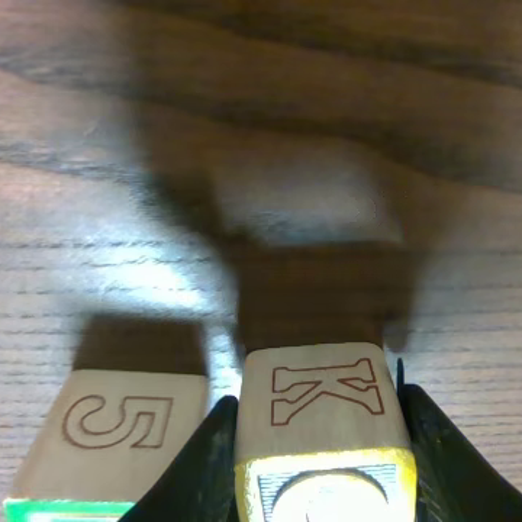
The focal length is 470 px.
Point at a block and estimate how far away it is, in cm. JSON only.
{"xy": [325, 469], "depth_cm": 7.6}
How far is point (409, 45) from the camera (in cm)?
7.2
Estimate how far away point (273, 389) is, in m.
0.09
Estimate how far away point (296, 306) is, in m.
0.10
